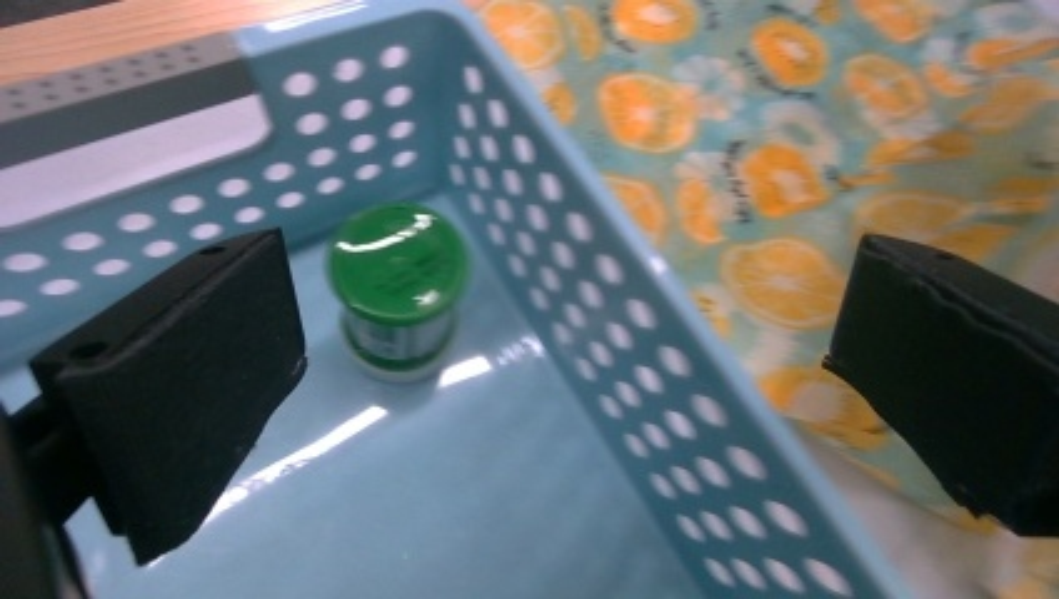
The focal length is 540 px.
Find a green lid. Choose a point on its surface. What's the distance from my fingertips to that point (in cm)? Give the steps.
Where the fingertips would meet: pixel (553, 276), depth: about 10.8 cm
Green lid: pixel (398, 290), depth: about 15.1 cm
Forward = object depth - fingertip depth = 15.1 - 10.8 = 4.3 cm
Right of the fingertips: about -4.1 cm
Down from the fingertips: about 0.2 cm
Distance = sqrt(forward^2 + right^2 + down^2) = sqrt(4.3^2 + (-4.1)^2 + 0.2^2) = 5.9 cm
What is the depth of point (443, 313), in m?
0.153
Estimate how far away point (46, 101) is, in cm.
12.8
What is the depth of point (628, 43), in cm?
28.3
